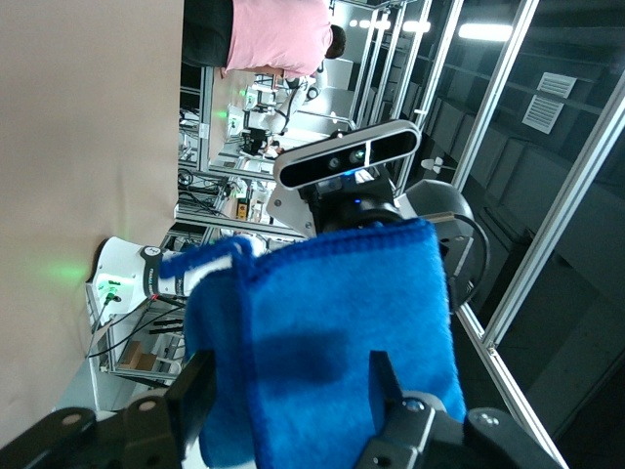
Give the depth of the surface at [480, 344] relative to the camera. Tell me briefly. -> 1227 millimeters, roughly.
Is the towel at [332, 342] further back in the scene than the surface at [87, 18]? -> No.
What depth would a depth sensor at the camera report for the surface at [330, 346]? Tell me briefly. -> Depth: 167 millimeters.
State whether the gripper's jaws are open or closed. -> The gripper's jaws are open, with a wide gap between them.
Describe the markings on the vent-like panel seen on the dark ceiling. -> The pale panel is marked with rows of thin parallel slats.
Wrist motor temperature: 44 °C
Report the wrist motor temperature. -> The wrist motor temperature is 44 °C.
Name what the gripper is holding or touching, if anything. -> A blue cloth
